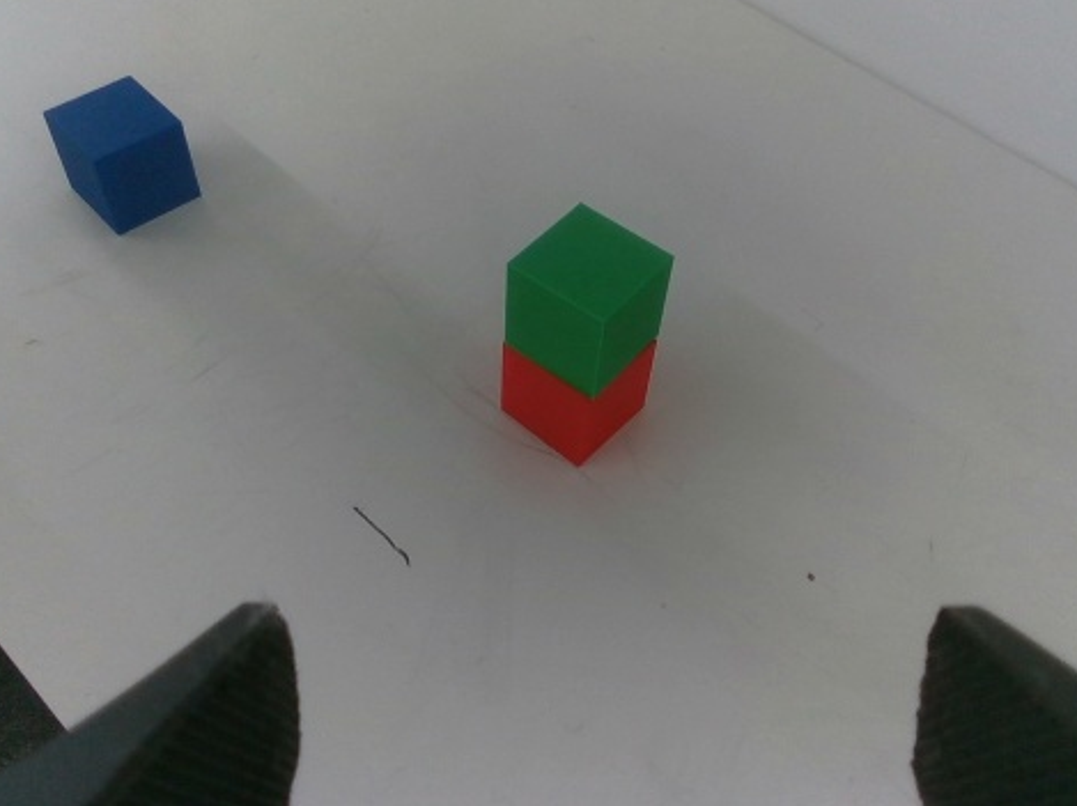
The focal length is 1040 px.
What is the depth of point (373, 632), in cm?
43.0
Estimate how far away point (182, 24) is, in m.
0.65
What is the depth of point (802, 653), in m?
0.44
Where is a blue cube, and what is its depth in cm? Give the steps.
Location: (125, 150)
Endpoints: (70, 178), (182, 130)
Size in the image = sqrt((182 - 70)**2 + (178 - 130)**2) = 122 px
Physical size ~ 6.6 cm
Depth = focal length * physical size / size in the image = 1040 * 6.6 / 122 = 56.3 cm
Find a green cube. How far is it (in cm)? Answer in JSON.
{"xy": [586, 295], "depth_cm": 40.8}
